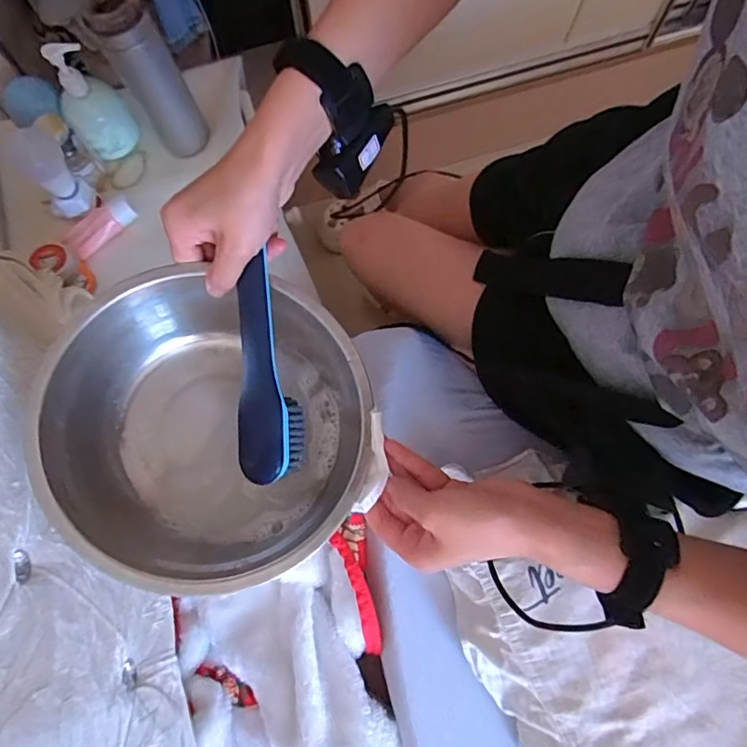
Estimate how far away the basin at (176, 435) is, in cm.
39.7
